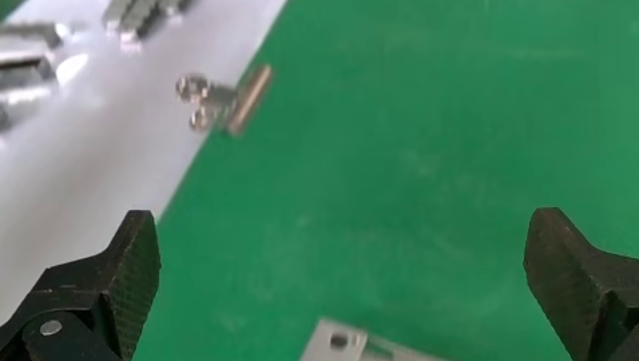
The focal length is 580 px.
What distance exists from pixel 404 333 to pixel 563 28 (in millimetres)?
285

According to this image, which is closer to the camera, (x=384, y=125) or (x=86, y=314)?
(x=86, y=314)

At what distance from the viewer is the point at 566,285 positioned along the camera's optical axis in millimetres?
136

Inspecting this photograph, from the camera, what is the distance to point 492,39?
45.1 centimetres

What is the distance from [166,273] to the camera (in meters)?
0.34

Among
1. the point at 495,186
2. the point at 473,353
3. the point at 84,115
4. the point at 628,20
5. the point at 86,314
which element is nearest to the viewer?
the point at 86,314

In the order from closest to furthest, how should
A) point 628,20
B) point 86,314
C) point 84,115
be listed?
point 86,314
point 628,20
point 84,115

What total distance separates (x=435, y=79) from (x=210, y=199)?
0.18m

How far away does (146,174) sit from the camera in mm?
562

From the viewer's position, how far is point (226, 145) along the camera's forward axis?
0.40 m

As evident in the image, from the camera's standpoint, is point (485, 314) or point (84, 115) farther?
point (84, 115)

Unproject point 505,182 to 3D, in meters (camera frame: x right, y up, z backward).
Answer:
(0.112, -0.001, -0.355)

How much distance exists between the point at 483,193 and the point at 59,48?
0.61 meters

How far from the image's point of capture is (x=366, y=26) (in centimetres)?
48.0

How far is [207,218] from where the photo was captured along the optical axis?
36.0 cm

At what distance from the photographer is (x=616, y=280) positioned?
123 mm

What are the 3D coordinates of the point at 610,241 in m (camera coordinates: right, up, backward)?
(0.158, -0.033, -0.320)

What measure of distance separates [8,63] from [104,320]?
687mm

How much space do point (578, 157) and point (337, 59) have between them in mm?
190

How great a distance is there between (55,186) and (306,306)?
14.32 inches

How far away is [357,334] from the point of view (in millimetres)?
291

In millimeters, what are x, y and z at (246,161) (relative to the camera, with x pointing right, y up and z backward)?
(-49, 13, -390)

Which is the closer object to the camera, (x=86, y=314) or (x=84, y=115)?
(x=86, y=314)
